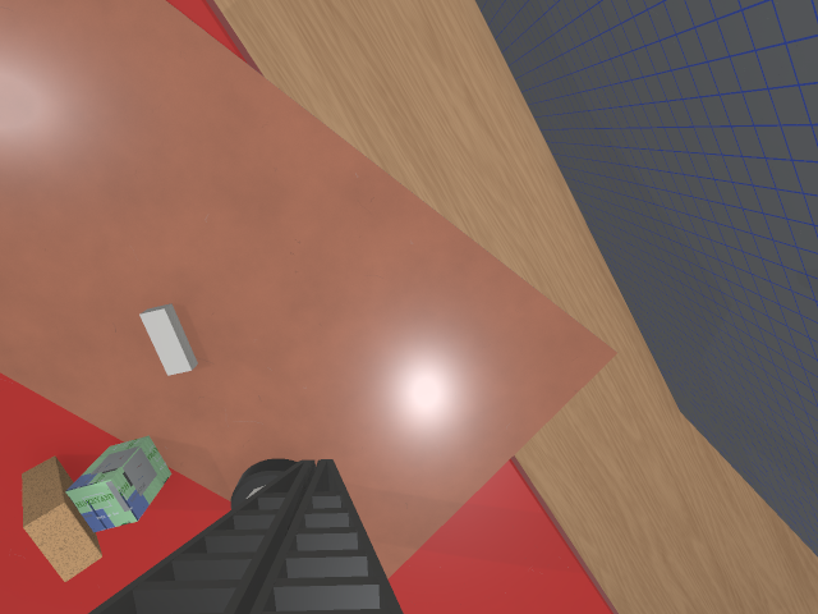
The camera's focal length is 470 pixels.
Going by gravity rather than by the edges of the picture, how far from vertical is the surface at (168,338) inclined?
Approximately 89 deg.
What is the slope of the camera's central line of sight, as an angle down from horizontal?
Approximately 70 deg.
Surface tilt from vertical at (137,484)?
Approximately 0 deg.
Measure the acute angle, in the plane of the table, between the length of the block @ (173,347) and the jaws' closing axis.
Approximately 78 deg.
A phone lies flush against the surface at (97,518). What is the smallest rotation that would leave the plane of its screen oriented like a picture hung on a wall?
Approximately 90 deg.
